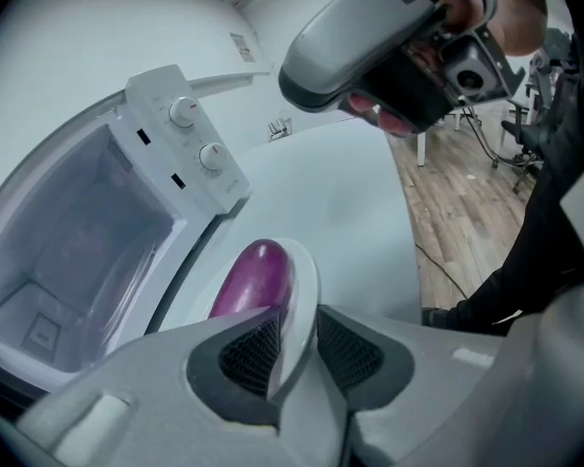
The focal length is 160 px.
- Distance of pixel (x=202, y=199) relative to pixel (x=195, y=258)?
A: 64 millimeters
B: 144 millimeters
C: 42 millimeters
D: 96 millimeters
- D
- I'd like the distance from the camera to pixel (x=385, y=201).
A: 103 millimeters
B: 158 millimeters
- B
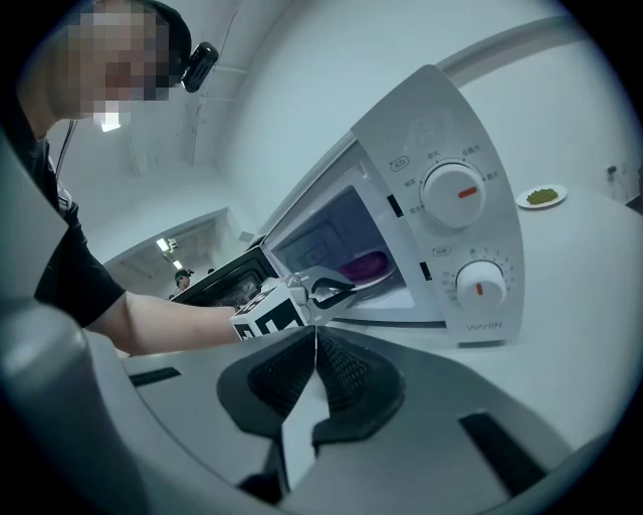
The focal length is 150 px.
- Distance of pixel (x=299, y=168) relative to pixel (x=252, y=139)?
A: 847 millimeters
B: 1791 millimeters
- A
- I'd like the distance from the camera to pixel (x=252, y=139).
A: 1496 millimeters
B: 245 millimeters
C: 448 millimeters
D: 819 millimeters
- A
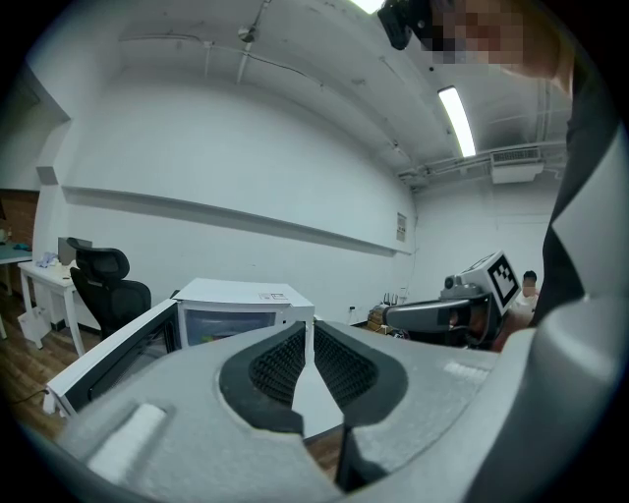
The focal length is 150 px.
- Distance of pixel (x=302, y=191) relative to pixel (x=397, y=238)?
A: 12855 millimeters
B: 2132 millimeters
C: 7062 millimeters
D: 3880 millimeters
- B
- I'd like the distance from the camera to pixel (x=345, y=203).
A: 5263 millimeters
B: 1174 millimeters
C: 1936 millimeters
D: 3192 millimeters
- C
